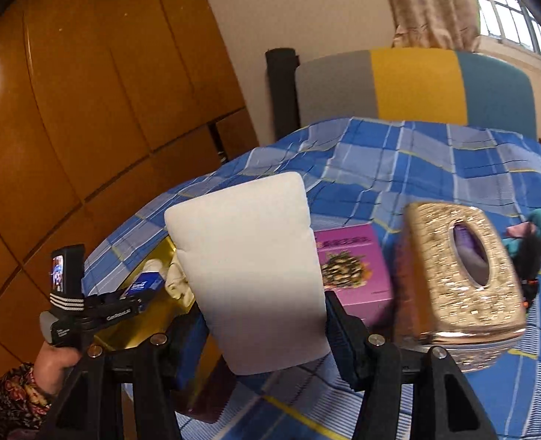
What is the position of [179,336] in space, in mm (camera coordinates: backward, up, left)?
(-75, -45, 36)

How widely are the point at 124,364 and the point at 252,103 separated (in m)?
1.571

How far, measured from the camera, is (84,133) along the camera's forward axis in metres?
0.643

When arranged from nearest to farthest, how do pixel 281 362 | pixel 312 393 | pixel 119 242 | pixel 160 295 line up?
pixel 281 362 < pixel 312 393 < pixel 160 295 < pixel 119 242

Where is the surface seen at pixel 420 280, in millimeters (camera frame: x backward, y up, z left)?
(-149, -46, -121)

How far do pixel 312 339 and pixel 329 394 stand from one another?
0.141m

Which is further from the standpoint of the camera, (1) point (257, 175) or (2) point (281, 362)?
(1) point (257, 175)

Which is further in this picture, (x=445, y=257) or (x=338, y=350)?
(x=445, y=257)

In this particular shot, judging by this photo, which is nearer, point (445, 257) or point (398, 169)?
point (445, 257)

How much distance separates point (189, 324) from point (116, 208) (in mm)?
973

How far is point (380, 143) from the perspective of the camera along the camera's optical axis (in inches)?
22.08

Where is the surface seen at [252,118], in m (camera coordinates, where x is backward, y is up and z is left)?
(-1.465, 0.705, 0.121)

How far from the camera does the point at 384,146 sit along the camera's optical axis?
550mm

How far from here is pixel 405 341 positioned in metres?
0.142

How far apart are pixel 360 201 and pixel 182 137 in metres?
0.979

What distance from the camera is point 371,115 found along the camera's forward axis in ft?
2.608

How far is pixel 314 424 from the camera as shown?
14.9 cm

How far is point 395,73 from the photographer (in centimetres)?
65.7

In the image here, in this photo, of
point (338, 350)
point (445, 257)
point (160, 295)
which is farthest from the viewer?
point (160, 295)

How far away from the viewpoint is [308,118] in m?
0.981

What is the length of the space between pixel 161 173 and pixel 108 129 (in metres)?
0.351

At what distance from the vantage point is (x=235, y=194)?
3.38 inches

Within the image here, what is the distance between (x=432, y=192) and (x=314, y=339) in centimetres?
49.3
